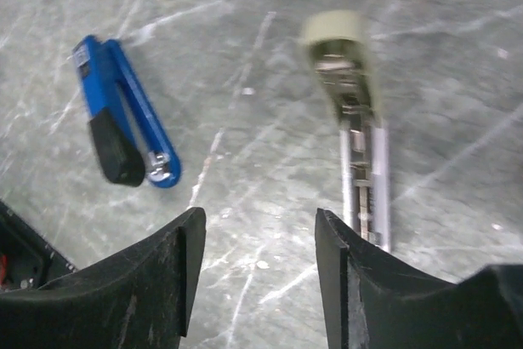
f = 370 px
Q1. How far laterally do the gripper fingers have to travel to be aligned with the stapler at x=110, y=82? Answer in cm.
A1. left 13.7 centimeters

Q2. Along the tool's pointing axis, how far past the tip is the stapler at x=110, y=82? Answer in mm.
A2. 181 millimeters

